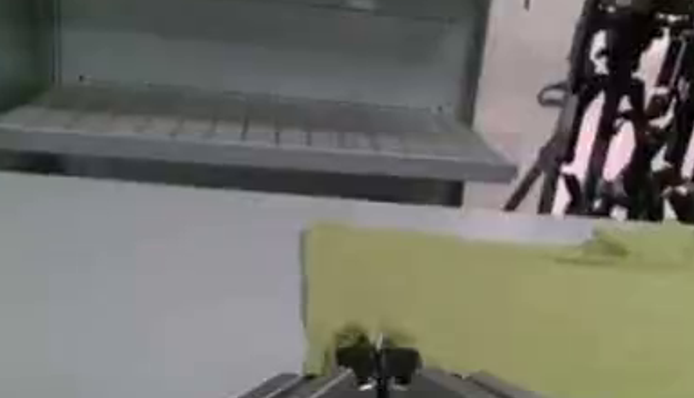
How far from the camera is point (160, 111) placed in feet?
3.71

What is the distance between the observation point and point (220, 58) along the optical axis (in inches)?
50.81

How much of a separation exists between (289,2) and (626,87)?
0.70m

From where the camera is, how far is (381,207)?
2.021 feet

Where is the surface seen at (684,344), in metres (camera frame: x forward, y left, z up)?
(0.414, -0.234, -0.101)

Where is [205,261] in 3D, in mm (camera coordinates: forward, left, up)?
(455, 108, -48)

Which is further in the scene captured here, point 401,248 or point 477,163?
point 477,163

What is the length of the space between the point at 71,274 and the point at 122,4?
38.47 inches

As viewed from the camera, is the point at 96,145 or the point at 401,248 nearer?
the point at 401,248

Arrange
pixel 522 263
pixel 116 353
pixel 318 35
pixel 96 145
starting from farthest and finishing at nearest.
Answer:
pixel 318 35 → pixel 96 145 → pixel 522 263 → pixel 116 353

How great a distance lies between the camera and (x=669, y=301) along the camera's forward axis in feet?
1.57

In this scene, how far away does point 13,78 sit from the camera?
111.4 cm

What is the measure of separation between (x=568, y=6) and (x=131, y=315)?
128.1 centimetres

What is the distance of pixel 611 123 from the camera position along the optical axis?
3.858ft

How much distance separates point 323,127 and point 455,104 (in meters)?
0.39

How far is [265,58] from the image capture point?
1.30m

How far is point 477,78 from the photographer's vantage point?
53.21 inches

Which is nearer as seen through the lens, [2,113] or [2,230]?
[2,230]

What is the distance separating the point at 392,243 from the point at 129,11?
38.15 inches

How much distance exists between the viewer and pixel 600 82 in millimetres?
1199

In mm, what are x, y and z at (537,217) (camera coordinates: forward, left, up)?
(633, -200, -20)

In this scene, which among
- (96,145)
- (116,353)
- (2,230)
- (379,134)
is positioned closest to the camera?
(116,353)

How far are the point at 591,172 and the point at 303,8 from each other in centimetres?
68.1
